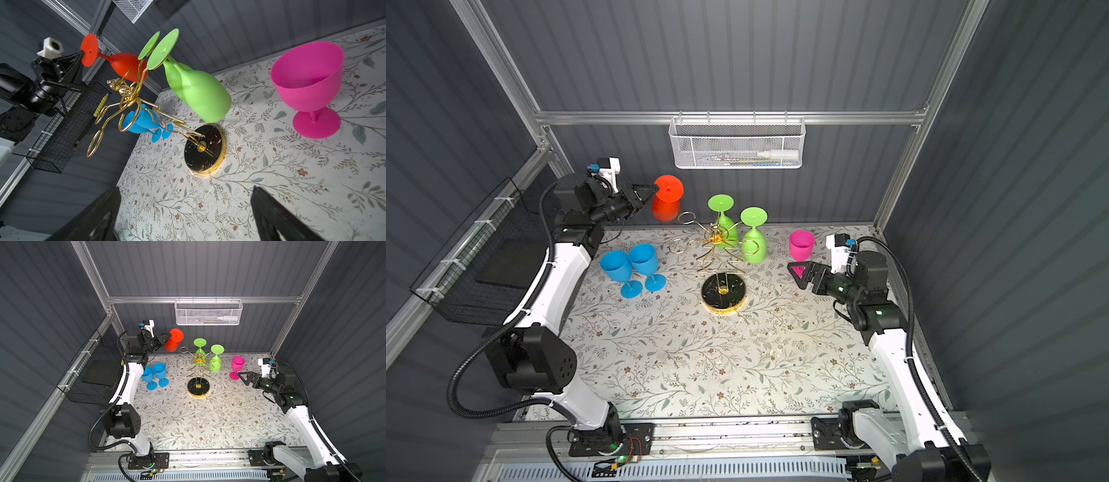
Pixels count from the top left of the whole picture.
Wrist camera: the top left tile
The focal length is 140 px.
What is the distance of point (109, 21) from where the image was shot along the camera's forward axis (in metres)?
0.62

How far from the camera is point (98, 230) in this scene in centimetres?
6.9

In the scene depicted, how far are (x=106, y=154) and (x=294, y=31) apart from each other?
0.95 meters

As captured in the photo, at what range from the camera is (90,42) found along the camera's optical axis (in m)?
0.34

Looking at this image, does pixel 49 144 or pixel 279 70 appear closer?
pixel 279 70

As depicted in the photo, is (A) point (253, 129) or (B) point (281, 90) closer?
(B) point (281, 90)

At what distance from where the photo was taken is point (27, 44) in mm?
566

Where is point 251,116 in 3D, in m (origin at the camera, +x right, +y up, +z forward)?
(0.193, 0.003, 0.402)

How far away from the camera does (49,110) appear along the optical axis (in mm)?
381

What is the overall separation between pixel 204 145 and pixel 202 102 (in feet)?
0.70

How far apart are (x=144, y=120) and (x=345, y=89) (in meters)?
0.57

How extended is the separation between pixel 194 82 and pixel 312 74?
0.685ft

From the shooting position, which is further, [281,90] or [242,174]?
[242,174]

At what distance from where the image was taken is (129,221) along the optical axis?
21.10 inches

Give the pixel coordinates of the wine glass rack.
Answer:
(205,149)

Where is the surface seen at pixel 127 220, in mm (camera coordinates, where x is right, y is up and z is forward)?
(-235, -388, 546)

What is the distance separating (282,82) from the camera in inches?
9.60

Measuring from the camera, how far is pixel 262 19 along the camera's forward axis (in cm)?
40.6
